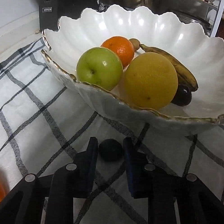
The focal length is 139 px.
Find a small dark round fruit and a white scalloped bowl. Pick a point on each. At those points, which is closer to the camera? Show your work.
Small dark round fruit: at (111, 150), depth ~ 11.4 cm
White scalloped bowl: at (213, 54), depth ~ 18.3 cm
Compare the depths: 11.4 < 18.3
Closer to the camera: small dark round fruit
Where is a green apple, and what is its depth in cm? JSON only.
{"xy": [99, 68], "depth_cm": 12.6}
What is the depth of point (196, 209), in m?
0.042
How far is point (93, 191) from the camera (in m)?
0.100
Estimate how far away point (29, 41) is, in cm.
28.1
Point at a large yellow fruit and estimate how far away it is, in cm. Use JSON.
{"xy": [151, 81], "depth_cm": 11.0}
